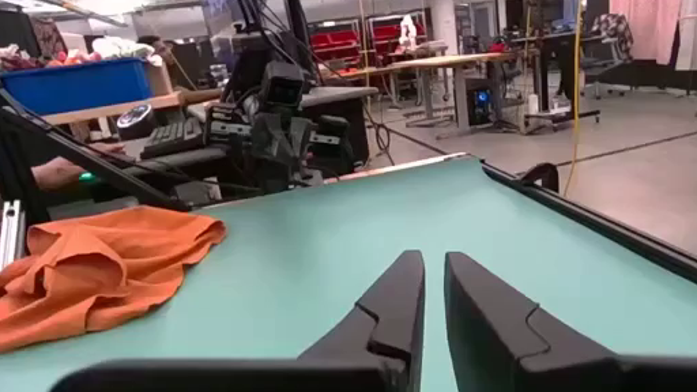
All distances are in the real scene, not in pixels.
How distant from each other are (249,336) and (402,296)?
351 millimetres

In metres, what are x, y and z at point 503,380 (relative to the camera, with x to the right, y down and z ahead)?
(0.024, 0.029, 0.067)

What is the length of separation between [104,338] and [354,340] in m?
0.456

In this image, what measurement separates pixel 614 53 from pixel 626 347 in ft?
13.516

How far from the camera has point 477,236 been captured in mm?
497

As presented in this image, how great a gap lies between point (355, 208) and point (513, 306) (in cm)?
55.5

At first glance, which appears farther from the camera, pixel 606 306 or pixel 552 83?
pixel 552 83

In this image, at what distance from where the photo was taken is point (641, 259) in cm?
39.6

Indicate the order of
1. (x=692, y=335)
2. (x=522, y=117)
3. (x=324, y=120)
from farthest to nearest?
(x=522, y=117), (x=324, y=120), (x=692, y=335)

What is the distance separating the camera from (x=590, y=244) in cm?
43.7

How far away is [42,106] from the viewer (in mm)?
1622

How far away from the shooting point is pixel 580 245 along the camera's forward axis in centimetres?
43.7

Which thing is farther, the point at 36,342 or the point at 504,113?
the point at 504,113

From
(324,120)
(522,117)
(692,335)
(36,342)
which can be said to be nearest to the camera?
(692,335)

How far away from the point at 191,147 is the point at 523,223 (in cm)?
72.2

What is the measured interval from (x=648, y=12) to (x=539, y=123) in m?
1.306

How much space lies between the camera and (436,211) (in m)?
0.578

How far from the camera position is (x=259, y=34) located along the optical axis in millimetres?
592

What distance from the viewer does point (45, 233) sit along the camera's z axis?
24.27 inches

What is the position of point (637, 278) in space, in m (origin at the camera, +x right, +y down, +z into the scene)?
(0.256, 0.073, 0.368)

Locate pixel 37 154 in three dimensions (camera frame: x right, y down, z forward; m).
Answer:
(-0.470, -0.063, 0.719)

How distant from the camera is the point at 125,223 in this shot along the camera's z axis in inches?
26.04

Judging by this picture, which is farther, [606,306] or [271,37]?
[271,37]
